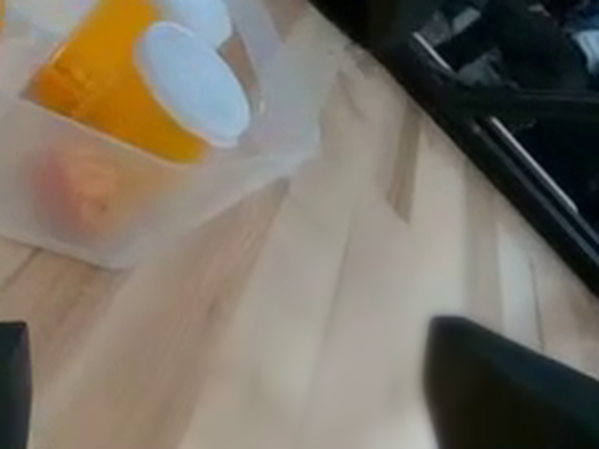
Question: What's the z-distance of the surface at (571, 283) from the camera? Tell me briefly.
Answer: 77 cm from the camera.

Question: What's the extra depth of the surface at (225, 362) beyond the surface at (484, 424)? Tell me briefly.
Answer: Around 23 cm deeper.

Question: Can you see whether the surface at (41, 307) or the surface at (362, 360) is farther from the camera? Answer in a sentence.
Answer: The surface at (362, 360) is the farther one.

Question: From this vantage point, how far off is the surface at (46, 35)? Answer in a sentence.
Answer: I'd estimate 35 cm.

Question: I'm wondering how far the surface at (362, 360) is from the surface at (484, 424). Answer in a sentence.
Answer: It's about 31 cm.

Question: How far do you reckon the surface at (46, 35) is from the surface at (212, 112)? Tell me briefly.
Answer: Straight line: 13 cm.

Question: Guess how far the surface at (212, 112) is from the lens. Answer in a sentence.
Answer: I'd say 27 cm.

